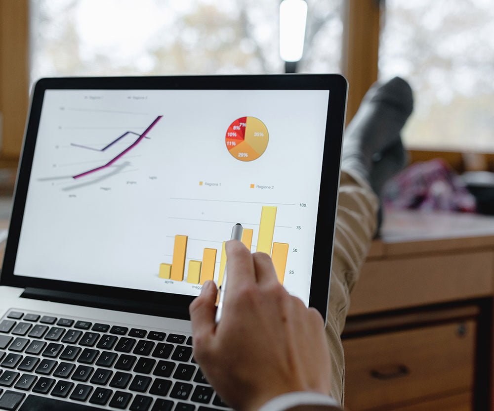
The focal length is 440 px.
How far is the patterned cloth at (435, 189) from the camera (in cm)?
140.5
